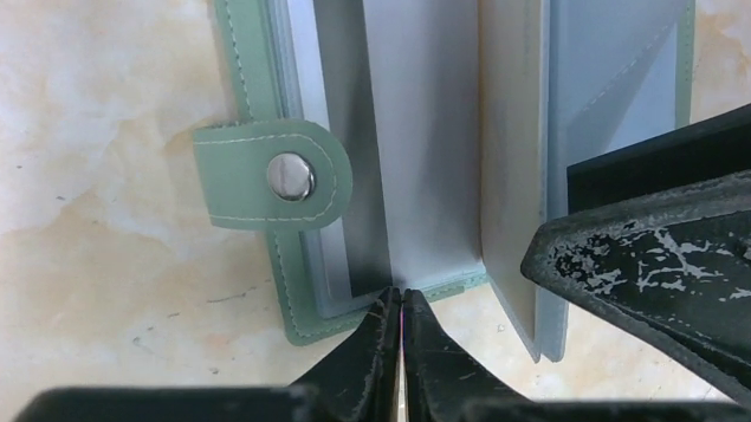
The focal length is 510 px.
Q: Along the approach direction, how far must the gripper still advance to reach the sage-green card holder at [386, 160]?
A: 2.5cm
